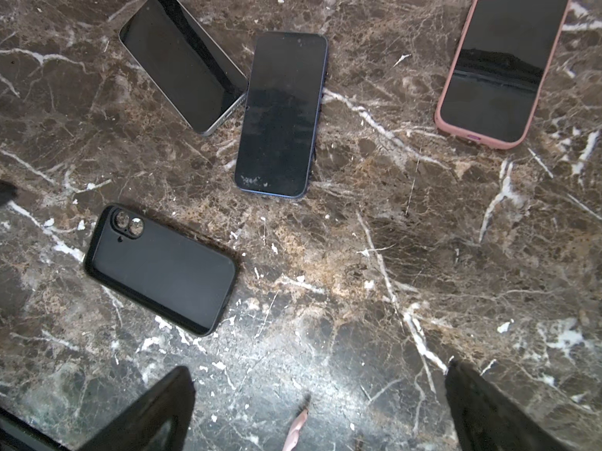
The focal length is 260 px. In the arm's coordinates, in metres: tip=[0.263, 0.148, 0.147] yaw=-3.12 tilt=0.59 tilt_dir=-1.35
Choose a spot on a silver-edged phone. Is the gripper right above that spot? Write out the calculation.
Silver-edged phone: at (183, 64)
Where the gripper would land: (339, 309)
Offset right in the picture ≈ -0.152 m
Offset up in the picture ≈ 0.224 m
Picture right, in the arm's axes = (cos(yaw), sin(yaw)) = (cos(-3.12), sin(-3.12)) = (-1.000, -0.022)
Picture up, in the arm's axes = (-sin(yaw), cos(yaw)) = (0.022, -1.000)
Move = offset right · picture right + offset up · picture up = -0.152 · (-1.000, -0.022) + 0.224 · (0.022, -1.000) = (0.157, -0.221) m
Goal = tip + move = (0.263, 0.148) + (0.157, -0.221) = (0.420, -0.073) m
Distance to move = √(0.157² + (-0.221)²) = 0.271 m
Lined up (within 0.02 m)? 0.271 ≥ 0.02, so no
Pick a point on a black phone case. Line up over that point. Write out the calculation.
Black phone case: at (161, 269)
Where the gripper would land: (339, 309)
Offset right in the picture ≈ -0.172 m
Offset up in the picture ≈ 0.034 m
Picture right, in the arm's axes = (cos(yaw), sin(yaw)) = (cos(-3.12), sin(-3.12)) = (-1.000, -0.022)
Picture up, in the arm's axes = (-sin(yaw), cos(yaw)) = (0.022, -1.000)
Move = offset right · picture right + offset up · picture up = -0.172 · (-1.000, -0.022) + 0.034 · (0.022, -1.000) = (0.173, -0.030) m
Goal = tip + move = (0.263, 0.148) + (0.173, -0.030) = (0.436, 0.118) m
Distance to move = √(0.173² + (-0.030)²) = 0.176 m
Lined up before the move (within 0.02 m)? 0.176 ≥ 0.02, so no
